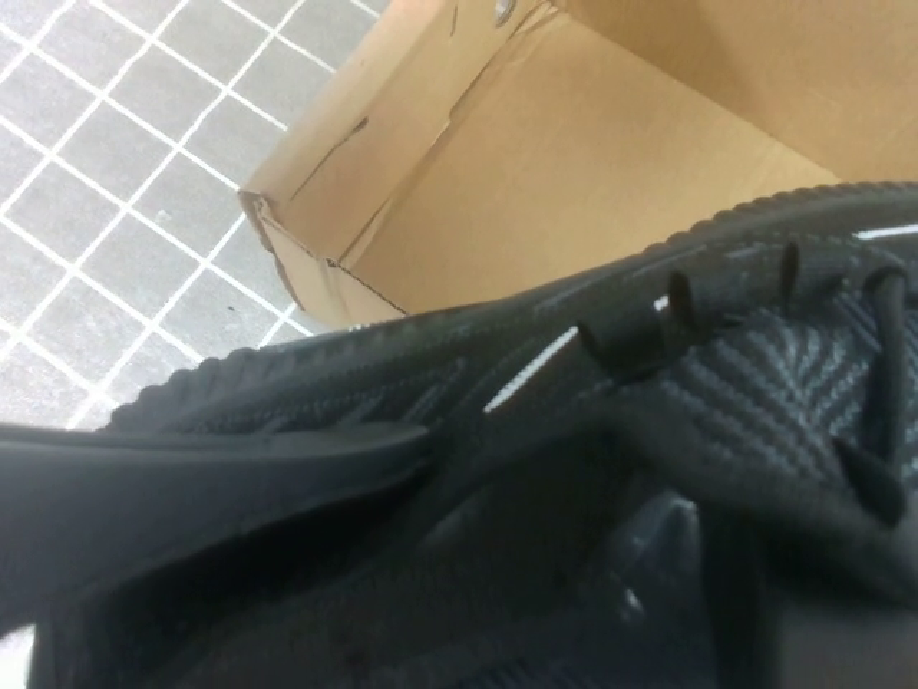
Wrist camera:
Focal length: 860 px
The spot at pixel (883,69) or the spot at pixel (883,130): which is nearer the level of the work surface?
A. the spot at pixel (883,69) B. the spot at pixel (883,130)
B
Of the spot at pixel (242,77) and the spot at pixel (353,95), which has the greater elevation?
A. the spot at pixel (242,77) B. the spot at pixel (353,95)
B
